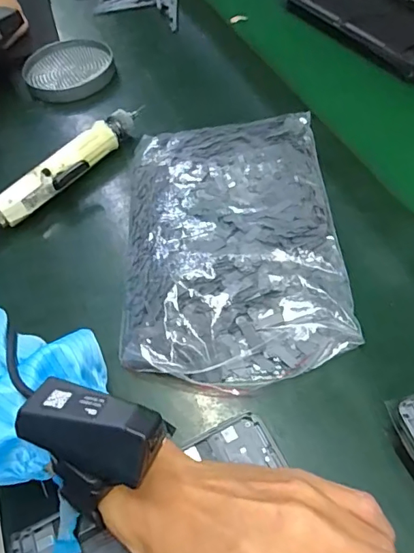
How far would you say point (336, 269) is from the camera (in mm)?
393

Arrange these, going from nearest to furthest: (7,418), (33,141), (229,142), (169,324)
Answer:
(7,418) → (169,324) → (229,142) → (33,141)

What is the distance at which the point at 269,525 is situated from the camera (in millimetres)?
225

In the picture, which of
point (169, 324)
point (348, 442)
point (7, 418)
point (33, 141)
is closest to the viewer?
point (7, 418)

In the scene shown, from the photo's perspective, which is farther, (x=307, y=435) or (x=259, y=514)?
(x=307, y=435)

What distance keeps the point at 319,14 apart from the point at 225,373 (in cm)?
51.0

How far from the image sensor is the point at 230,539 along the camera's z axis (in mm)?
226

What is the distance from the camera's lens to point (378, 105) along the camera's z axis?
1.891 ft

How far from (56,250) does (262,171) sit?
0.688ft

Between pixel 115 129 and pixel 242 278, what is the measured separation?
0.247 metres

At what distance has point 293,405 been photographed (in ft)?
1.136

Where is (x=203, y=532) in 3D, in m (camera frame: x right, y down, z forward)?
(-0.002, 0.122, 0.232)

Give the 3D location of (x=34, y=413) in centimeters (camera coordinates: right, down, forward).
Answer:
(-8.4, 6.7, 23.6)

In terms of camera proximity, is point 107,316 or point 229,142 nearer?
point 107,316

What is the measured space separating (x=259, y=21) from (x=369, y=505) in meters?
0.636

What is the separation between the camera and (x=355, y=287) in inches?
15.88

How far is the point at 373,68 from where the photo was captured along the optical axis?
578 millimetres

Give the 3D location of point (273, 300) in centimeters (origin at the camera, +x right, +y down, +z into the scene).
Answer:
(5.2, 1.9, 38.0)

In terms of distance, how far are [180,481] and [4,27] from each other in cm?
55.2

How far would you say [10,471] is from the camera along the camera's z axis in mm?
263

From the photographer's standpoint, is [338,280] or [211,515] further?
[338,280]

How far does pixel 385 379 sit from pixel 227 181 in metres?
0.218

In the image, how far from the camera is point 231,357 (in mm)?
362
